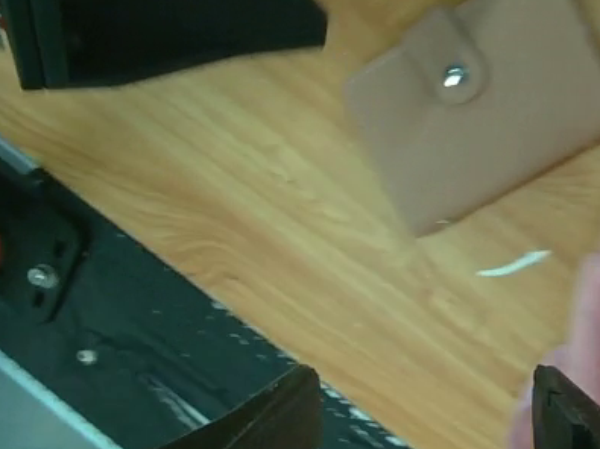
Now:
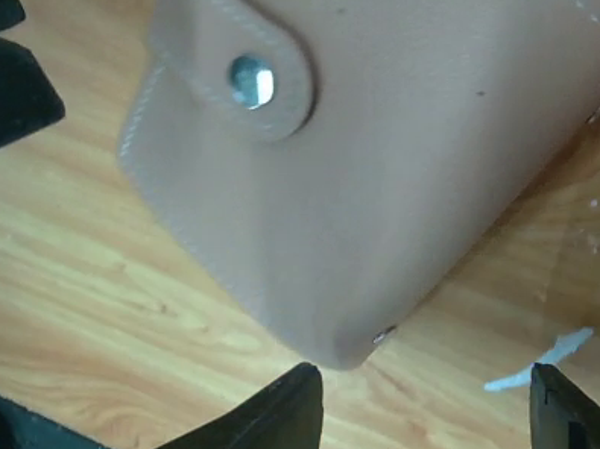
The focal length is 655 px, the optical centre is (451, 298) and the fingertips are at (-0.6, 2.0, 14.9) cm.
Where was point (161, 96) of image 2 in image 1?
[395, 65]
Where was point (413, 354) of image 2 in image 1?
[445, 244]
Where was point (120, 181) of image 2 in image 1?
[310, 99]
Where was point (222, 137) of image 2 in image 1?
[426, 94]
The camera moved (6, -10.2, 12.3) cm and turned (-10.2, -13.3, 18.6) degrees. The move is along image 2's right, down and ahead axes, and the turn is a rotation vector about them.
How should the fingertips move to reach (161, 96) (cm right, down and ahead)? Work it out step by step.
Same point in image 1: (395, 65)
Lens distortion: small
With the camera's turn undone = (395, 65) rotated by (10.2, 13.3, -18.6) degrees = (450, -65)
Disparity in x = 450 - 161 = 289 px
Pixels from centre = 450 - 451 = -1 px
Depth = (focal length * move right - pixels from centre * move ahead) / disparity = (655 * 6 - (-1) * 12.3) / 289 = (3930 - (-12.3)) / 289 = 3942.3 / 289 = 13.6 cm
Right of the camera = (x - centre x) * depth / focal length = (161 - 451) * 13.6 / 655 = -6.0 cm
Down from the camera = (y - centre y) * depth / focal length = (96 - 298) * 13.6 / 655 = -4.2 cm
From the fingertips = (right, down, depth) - fingertips = (-6.0, -4.2, 13.6) - (-0.6, 2.0, 14.9) = (-5.4, -6.2, -1.3) cm
Between the fingers? no
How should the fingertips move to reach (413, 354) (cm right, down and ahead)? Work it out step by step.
Same point in image 1: (445, 244)
Lens distortion: small
With the camera's turn undone = (445, 244) rotated by (10.2, 13.3, -18.6) degrees = (562, 102)
Disparity in y = 102 - 354 = -252 px
Pixels from centre = 102 - 298 = -196 px
Depth = (focal length * move down - pixels from centre * move ahead) / disparity = (655 * (-10.2) - (-196) * 12.3) / (-252) = (-6681 - (-2410.8)) / (-252) = -4270.2 / (-252) = 16.9 cm
Right of the camera = (x - centre x) * depth / focal length = (413 - 451) * 16.9 / 655 = -1.0 cm
Down from the camera = (y - centre y) * depth / focal length = (354 - 298) * 16.9 / 655 = 1.4 cm
From the fingertips = (right, down, depth) - fingertips = (-1.0, 1.4, 16.9) - (-0.6, 2.0, 14.9) = (-0.4, -0.6, 2.0) cm
Between the fingers? no
